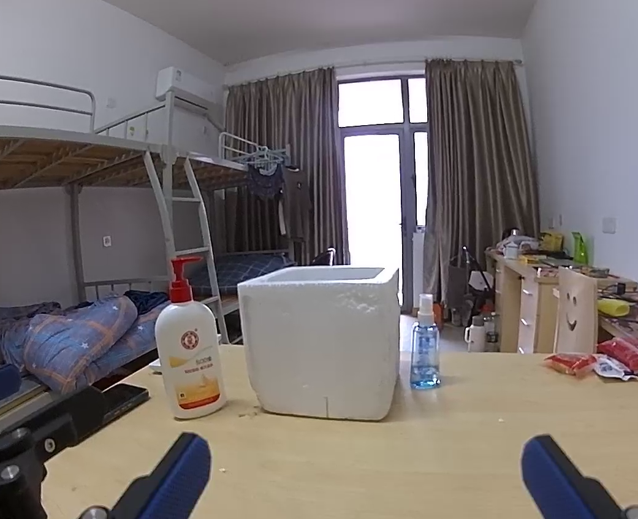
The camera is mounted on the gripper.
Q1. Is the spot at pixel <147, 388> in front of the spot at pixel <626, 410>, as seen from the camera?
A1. no

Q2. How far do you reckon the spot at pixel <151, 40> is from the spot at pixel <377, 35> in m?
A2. 2.33 meters

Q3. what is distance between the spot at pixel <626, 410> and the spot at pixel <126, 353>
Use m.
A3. 1.81 meters

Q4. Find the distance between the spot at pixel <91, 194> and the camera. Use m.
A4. 2.53 meters

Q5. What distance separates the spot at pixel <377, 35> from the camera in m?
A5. 3.61 meters

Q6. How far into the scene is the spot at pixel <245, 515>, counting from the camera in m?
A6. 0.25 meters

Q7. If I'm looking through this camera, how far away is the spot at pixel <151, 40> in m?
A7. 2.96 meters

